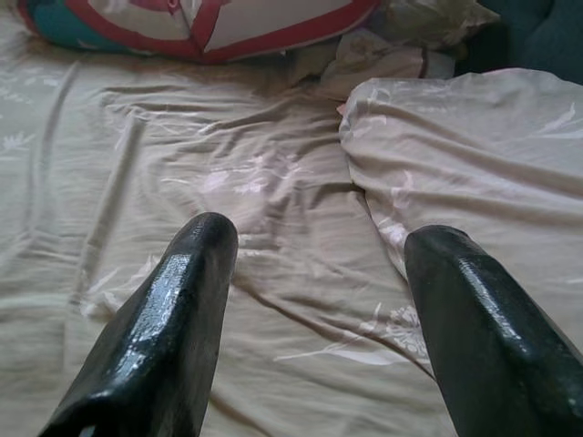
State how much farther from the camera the spot at pixel [106, 234] is than the spot at pixel [154, 333].
Approx. 42.1 centimetres

Measure the spot at pixel [457, 407] to the spot at pixel [279, 257], straight line.
Approx. 39.0 centimetres

Distance of the spot at pixel [457, 407] from the lens?
Approx. 7.6 centimetres

Which is closer to where the photo was taken from, the spot at pixel [164, 204] or the spot at pixel [149, 128]?
The spot at pixel [164, 204]

Say which is nearer to the lens: the spot at pixel [279, 257] or the spot at pixel [335, 418].
The spot at pixel [335, 418]

